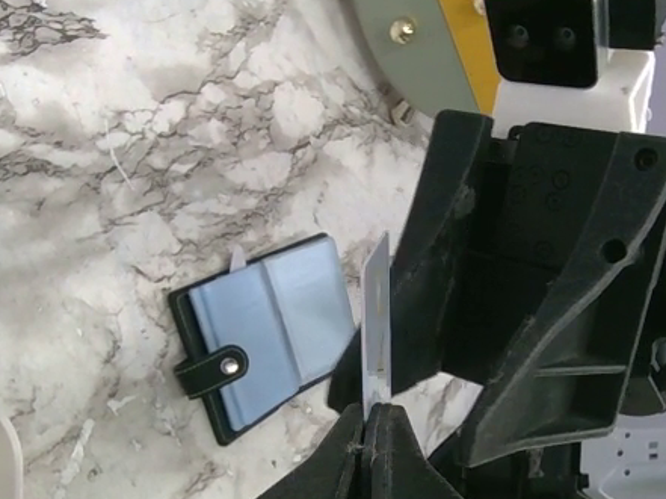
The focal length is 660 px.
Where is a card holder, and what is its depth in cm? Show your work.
Location: (265, 321)
Endpoints: (239, 269), (291, 396)
Size in pixels = sqrt((291 - 239)**2 + (396 - 269)**2) = 137 px
Actual size ~ 9.7 cm
Depth = focal length * actual size / size in pixels = 660 * 9.7 / 137 = 46.7 cm
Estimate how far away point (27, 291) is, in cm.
31.9
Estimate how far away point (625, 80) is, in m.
0.23
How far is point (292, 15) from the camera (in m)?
0.52
